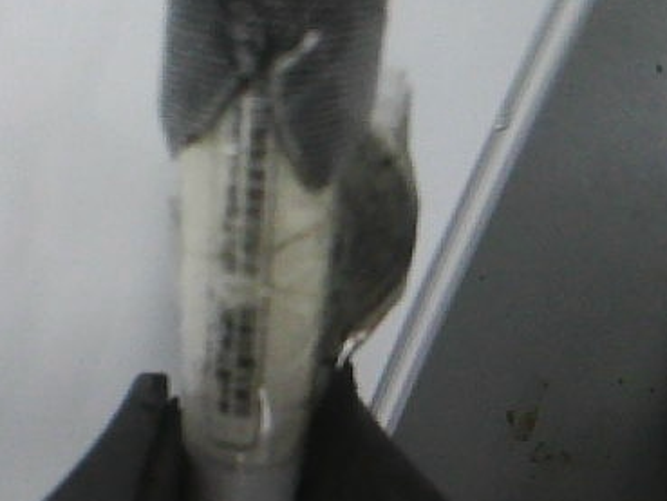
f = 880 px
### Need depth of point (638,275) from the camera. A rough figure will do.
Approx. 36 inches.

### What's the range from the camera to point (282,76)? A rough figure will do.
Approx. 4 inches.

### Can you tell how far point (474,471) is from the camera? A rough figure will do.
Approx. 39 inches.

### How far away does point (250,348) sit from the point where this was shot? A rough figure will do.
Approx. 4 inches.

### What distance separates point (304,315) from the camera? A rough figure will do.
Approx. 4 inches.

